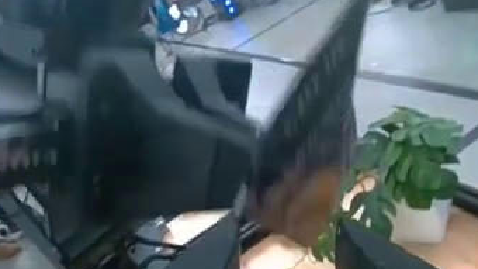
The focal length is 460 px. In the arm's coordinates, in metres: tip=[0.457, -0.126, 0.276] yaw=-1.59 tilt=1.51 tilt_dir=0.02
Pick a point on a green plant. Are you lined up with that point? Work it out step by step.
Green plant: at (405, 171)
Spot straight below the gripper: below the image
Error right in the image: about 0.064 m
Error up in the image: about 0.270 m
Image right, in the arm's axes = (cos(yaw), sin(yaw)) = (cos(-1.59), sin(-1.59)) = (-0.019, -1.000)
Image up, in the arm's axes = (-sin(yaw), cos(yaw)) = (1.000, -0.019)
Move = error right * image right + error up * image up = 0.064 * (-0.019, -1.000) + 0.270 * (1.000, -0.019) = (0.269, -0.069) m
Goal = tip + move = (0.457, -0.126) + (0.269, -0.069) = (0.726, -0.195) m
Length of the move = sqrt(0.269^2 + (-0.069)^2) = 0.278 m
Lined up (within 0.02 m)? 0.278 >= 0.02, so no
